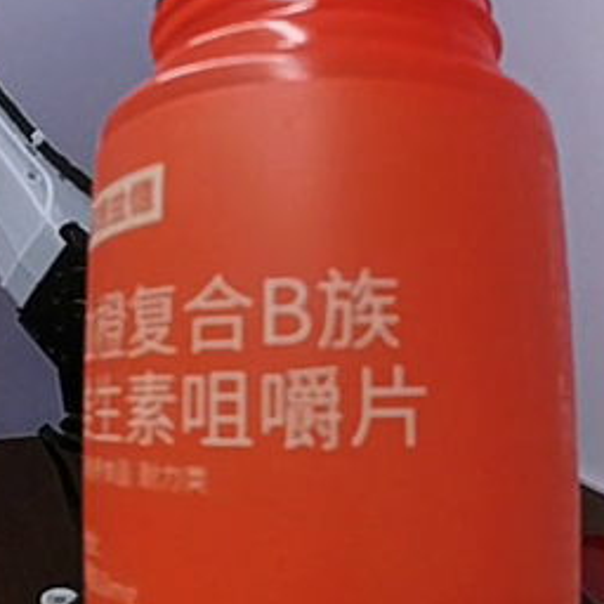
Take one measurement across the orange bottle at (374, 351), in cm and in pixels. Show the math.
Actual size: about 4.6 cm
Edge pixels: (88, 351), (569, 351)
Size in pixels = 569 - 88 = 481 px
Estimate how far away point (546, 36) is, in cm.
88.1
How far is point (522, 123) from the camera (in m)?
0.074
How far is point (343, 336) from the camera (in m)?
0.062
